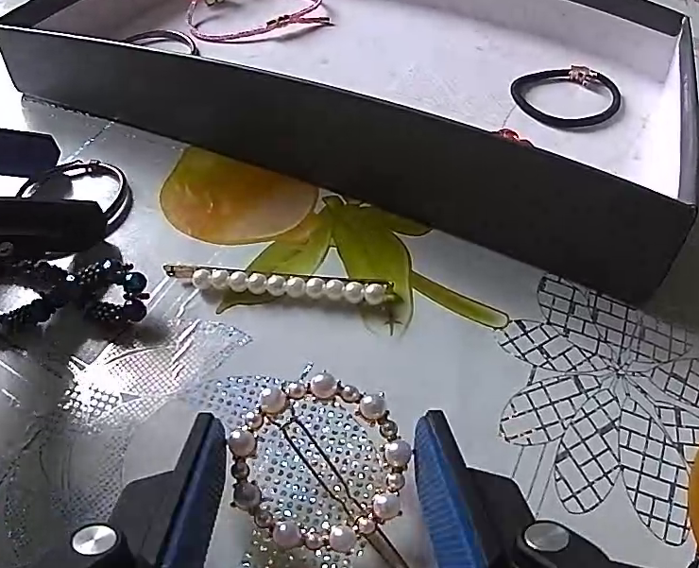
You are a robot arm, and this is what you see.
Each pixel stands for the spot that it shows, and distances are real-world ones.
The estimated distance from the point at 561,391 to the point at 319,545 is 7.5 centimeters.
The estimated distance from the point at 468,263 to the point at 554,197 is 3.5 centimeters.
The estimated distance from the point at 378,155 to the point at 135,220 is 8.4 centimeters.
